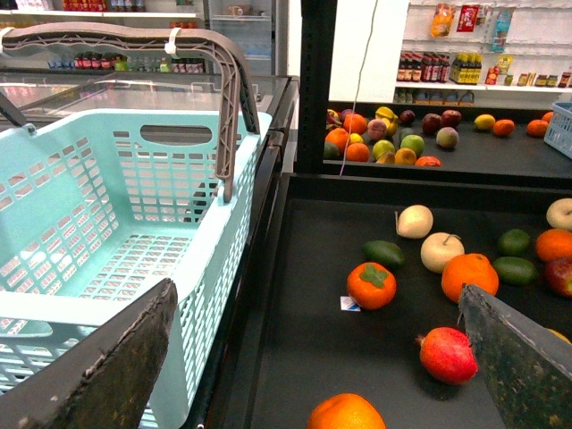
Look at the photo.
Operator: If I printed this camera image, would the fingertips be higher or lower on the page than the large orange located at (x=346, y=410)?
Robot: In the camera image, the fingertips appear higher than the large orange located at (x=346, y=410).
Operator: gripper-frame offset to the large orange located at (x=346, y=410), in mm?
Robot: Move 61 mm to the right, 326 mm down and 165 mm forward.
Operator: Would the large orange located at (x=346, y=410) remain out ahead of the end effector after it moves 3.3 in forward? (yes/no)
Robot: yes
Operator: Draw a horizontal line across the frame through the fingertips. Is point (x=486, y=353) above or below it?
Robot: Point (x=486, y=353) appears below the fingertips in the frame.
